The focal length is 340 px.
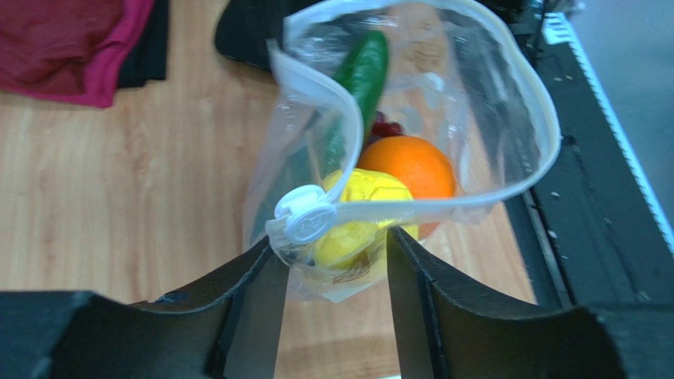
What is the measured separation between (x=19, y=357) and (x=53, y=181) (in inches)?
15.61

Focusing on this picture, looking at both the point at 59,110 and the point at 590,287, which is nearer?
the point at 590,287

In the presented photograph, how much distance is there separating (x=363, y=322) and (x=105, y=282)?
23.6 centimetres

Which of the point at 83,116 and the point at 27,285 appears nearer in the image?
the point at 27,285

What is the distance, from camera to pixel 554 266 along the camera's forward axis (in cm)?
34.1

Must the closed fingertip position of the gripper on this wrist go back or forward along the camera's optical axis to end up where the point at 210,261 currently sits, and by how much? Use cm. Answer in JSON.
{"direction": "forward", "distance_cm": 16.9}

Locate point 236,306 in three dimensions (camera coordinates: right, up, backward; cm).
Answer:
(-2.2, -2.4, -7.2)

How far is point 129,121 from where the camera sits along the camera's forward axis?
359mm

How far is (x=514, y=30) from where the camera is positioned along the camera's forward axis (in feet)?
1.378

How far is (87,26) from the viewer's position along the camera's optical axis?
0.341m

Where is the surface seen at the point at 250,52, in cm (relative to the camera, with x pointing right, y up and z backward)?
(-9.7, 15.1, -36.5)

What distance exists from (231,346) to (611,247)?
1.330 feet

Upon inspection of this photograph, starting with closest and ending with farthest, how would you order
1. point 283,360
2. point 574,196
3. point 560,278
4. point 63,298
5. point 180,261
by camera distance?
point 63,298 → point 283,360 → point 180,261 → point 560,278 → point 574,196

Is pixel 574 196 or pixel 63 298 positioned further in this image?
pixel 574 196

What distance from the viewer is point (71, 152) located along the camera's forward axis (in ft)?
1.126

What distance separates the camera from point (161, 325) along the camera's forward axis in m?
0.043

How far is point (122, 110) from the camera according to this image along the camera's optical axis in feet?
1.188

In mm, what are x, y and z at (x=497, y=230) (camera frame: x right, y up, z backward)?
(159, -39, -347)

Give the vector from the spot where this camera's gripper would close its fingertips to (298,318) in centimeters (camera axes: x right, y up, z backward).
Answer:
(-3.8, -9.4, -15.7)

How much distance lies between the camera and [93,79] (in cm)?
34.2

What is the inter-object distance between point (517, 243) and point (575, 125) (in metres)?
0.161

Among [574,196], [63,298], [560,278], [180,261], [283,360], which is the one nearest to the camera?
[63,298]

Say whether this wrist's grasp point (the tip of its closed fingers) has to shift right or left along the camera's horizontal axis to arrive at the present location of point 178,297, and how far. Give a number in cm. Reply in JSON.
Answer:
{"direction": "left", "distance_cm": 3.5}

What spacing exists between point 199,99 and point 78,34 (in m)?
0.122

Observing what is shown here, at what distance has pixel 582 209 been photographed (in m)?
0.356

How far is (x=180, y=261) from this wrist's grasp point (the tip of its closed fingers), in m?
0.228

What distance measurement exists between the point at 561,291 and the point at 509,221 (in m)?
0.082
